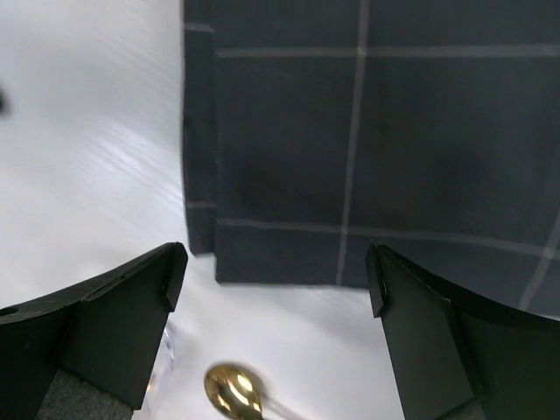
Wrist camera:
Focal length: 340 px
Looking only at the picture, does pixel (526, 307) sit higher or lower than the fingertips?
lower
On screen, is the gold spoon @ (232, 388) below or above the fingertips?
below
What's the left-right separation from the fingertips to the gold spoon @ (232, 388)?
left by 34 millimeters
